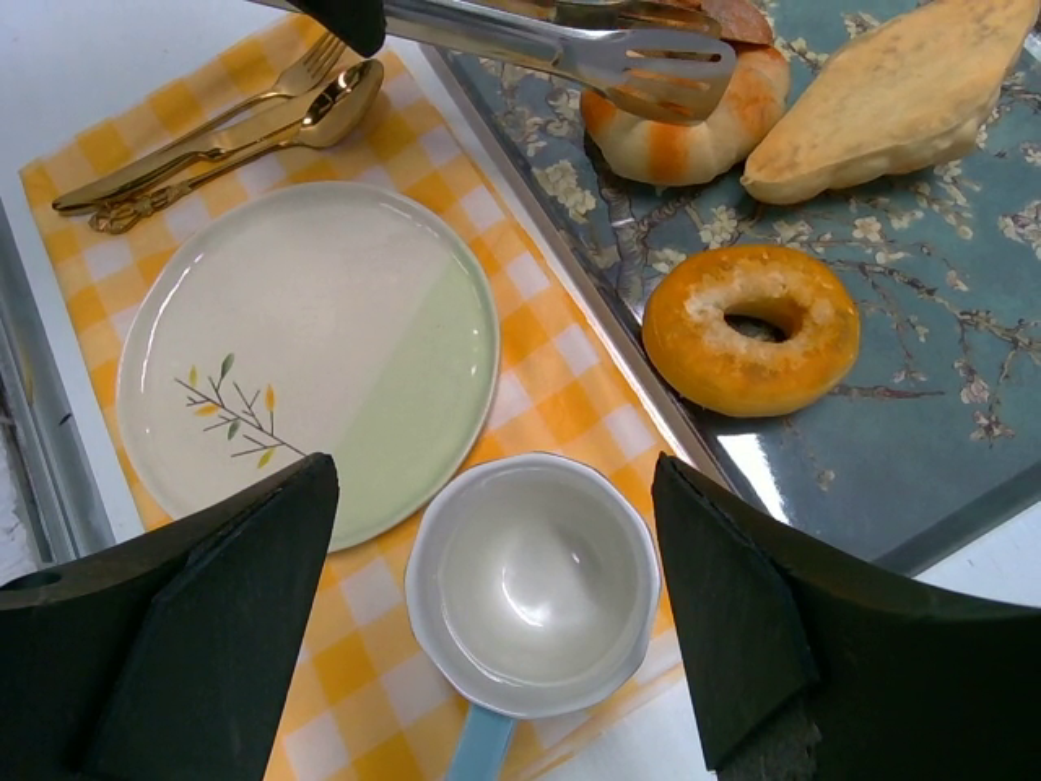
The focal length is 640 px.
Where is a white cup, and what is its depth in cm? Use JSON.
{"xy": [532, 586], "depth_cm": 23.7}
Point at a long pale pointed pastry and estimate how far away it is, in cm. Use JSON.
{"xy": [887, 98], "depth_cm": 29.9}
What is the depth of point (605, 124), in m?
0.33
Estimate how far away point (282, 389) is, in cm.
33.8
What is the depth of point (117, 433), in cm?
35.0
